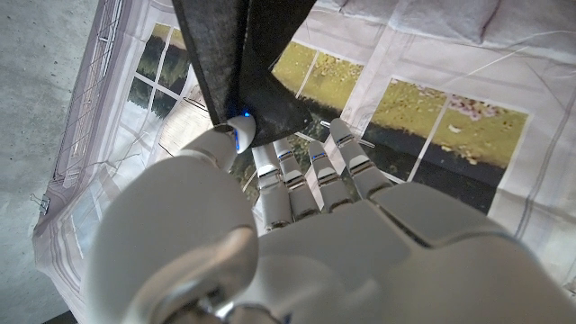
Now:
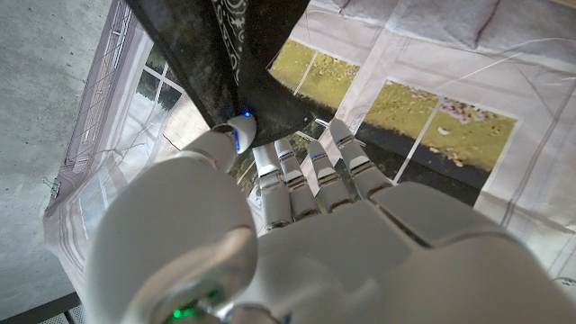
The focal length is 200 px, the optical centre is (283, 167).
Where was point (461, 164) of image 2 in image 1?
[474, 161]
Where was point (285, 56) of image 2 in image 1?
[285, 57]
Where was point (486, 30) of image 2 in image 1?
[491, 24]
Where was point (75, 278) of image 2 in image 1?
[70, 299]
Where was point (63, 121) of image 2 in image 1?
[49, 133]
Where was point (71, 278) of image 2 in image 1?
[66, 299]
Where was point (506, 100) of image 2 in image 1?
[515, 94]
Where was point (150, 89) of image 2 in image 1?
[143, 97]
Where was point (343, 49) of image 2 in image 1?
[345, 49]
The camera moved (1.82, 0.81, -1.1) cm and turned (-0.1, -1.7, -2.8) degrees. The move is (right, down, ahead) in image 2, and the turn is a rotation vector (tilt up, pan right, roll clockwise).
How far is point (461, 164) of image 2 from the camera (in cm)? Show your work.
Match in image 1: (474, 161)
Lens distortion: small
Without the rotation = (474, 161) rotated by (0.1, 1.7, 2.8) degrees = (486, 170)
Disparity in x = 486 - 461 = 25 px
Pixels from centre = 486 - 283 = 203 px
Depth = (focal length * move right - pixels from centre * move ahead) / disparity = (200 * 1.82 - 203 * (-1.1)) / 25 = (364 - (-223.3)) / 25 = 587.3 / 25 = 23.5 cm
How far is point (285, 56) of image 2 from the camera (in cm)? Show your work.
Match in image 1: (285, 57)
Lens distortion: small, but non-square pixels can throw off triangulation
Estimated depth: about 35.2 cm
